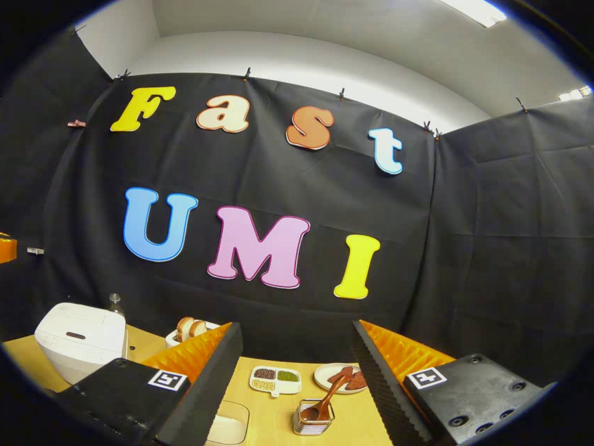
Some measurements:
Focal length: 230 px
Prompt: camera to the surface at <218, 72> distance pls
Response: 873 mm

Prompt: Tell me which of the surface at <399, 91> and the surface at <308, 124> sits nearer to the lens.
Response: the surface at <308, 124>

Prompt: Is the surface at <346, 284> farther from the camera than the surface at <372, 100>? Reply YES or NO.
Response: NO

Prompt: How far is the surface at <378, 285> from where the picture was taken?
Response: 926 mm

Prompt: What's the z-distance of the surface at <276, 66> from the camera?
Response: 1027 mm

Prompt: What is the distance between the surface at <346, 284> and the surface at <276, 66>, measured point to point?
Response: 1393 mm

